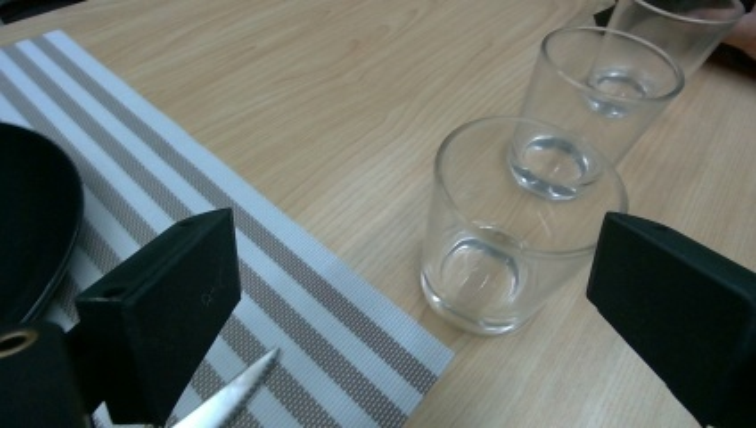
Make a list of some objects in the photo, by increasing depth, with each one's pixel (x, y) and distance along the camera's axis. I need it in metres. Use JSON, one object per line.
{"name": "clear drinking glass", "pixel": [496, 248], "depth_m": 0.134}
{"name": "silver knife", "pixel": [220, 409], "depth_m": 0.169}
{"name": "striped placemat", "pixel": [350, 357], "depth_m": 0.188}
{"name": "black bowl", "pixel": [41, 197], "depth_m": 0.222}
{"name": "clear drinking glass", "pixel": [603, 86], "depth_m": 0.246}

